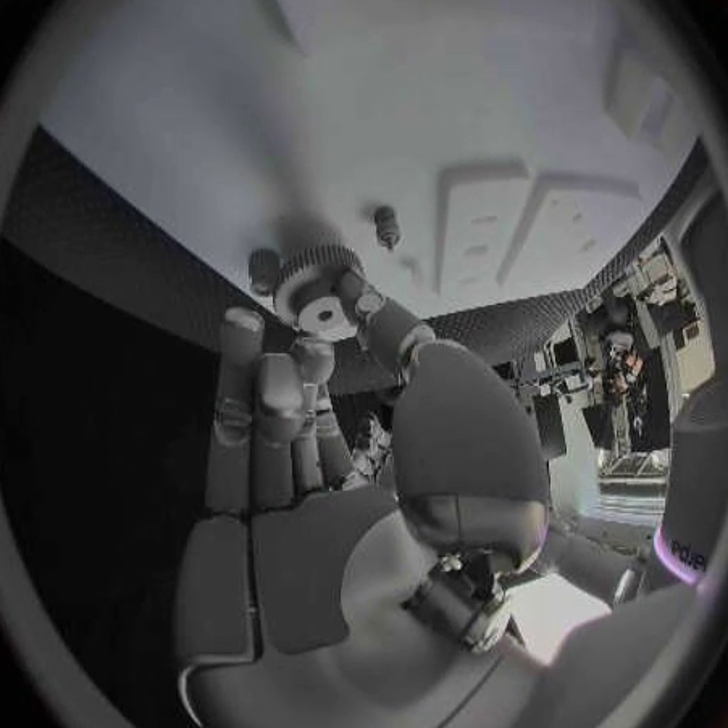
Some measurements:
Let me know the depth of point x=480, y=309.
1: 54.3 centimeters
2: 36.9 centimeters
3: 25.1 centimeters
3: 25.1 centimeters
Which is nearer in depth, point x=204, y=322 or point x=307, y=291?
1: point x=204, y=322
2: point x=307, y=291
2: point x=307, y=291
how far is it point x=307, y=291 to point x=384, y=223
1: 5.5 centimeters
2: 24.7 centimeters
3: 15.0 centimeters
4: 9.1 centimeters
1: 5.5 centimeters
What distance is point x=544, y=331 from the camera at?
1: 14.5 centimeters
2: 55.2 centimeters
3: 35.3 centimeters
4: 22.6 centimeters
3: 35.3 centimeters
